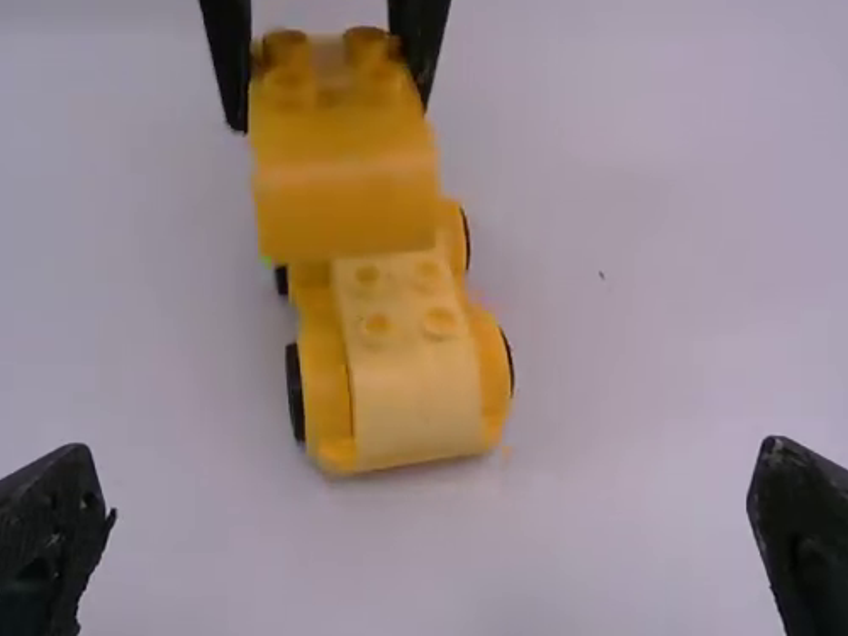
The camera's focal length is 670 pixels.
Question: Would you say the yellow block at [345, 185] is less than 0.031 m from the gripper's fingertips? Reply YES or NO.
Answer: NO.

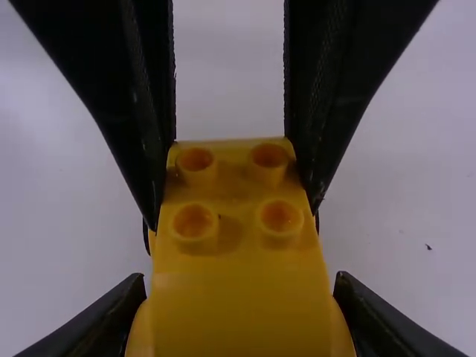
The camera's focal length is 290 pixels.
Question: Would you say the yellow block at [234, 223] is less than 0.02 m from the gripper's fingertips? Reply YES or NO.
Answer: NO.

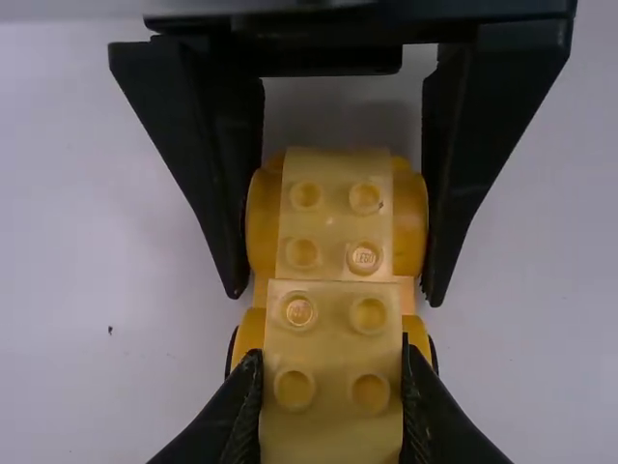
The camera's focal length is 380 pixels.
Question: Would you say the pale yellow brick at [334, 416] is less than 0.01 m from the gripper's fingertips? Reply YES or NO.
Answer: NO.

